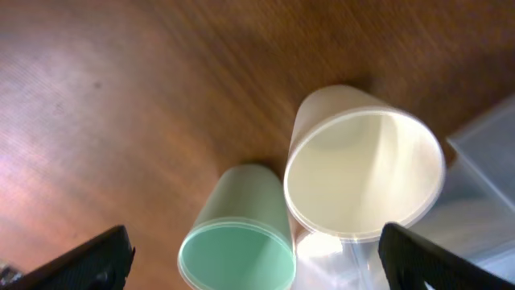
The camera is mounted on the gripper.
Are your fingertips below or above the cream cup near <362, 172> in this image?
below
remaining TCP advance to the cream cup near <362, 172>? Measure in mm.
approximately 84 millimeters
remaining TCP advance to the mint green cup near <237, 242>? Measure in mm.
approximately 87 millimeters
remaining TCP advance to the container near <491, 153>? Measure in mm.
approximately 106 millimeters
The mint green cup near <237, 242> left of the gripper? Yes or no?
yes
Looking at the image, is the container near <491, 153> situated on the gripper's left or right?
right
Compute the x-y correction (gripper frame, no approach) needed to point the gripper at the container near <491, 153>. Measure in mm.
180 millimeters to the right / 21 millimeters down
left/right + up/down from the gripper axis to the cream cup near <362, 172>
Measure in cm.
7.3 centimeters to the right / 2.5 centimeters down
